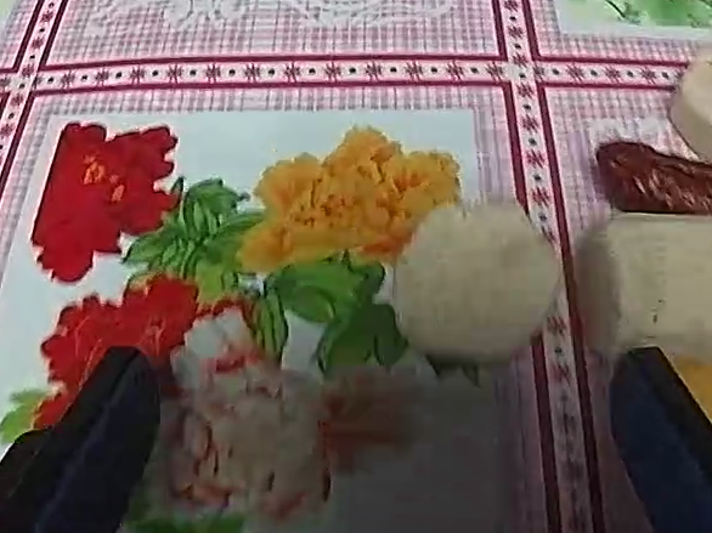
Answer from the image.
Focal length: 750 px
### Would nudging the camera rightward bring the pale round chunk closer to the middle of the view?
yes

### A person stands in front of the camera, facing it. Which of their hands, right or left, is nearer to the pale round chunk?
left

